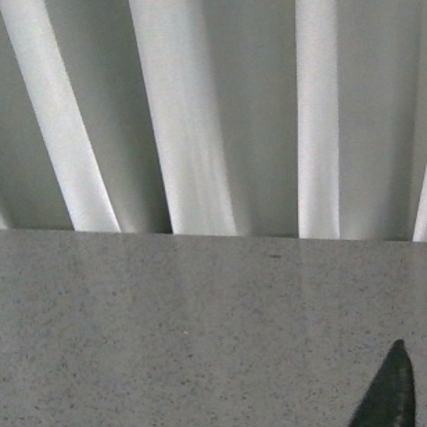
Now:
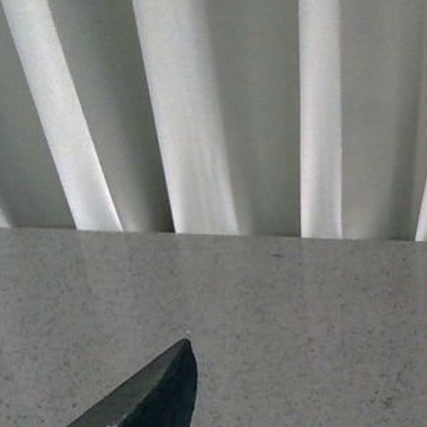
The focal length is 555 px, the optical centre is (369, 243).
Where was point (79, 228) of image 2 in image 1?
[77, 229]
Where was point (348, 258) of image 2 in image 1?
[346, 259]
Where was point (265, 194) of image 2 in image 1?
[263, 195]
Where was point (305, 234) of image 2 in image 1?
[303, 235]
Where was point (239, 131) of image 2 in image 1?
[236, 132]
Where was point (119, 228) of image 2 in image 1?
[117, 229]
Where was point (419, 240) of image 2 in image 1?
[416, 240]
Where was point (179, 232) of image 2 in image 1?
[177, 233]
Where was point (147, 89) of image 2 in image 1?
[145, 90]
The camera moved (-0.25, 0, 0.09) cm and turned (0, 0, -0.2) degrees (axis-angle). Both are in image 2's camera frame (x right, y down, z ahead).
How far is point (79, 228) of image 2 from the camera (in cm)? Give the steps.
Same point in image 1: (77, 229)
Lens distortion: small
With the camera's turn undone = (77, 229) rotated by (0, 0, 0.2) degrees = (77, 228)
Shift in x = 77 − 79 = -2 px, too small to triangulate
Estimated depth ≈ 67.1 cm
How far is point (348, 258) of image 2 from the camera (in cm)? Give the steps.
Same point in image 1: (346, 259)
Lens distortion: small
With the camera's turn undone = (346, 259) rotated by (0, 0, 0.2) degrees = (346, 259)
Shift in x = 346 − 348 = -2 px, too small to triangulate
Estimated depth ≈ 62.6 cm
